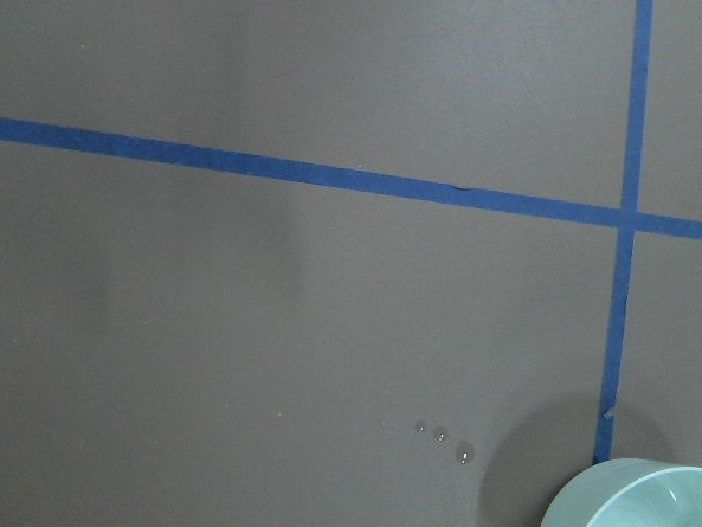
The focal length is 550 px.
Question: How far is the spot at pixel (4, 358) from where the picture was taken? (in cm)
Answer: 24.5 cm

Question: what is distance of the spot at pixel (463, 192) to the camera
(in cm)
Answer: 27.8 cm

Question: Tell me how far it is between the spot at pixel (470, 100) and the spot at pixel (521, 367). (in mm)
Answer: 140 mm

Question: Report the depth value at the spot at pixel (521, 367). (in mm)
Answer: 285 mm

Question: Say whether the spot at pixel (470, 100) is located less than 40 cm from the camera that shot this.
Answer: Yes

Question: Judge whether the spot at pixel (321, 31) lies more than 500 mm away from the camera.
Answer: No

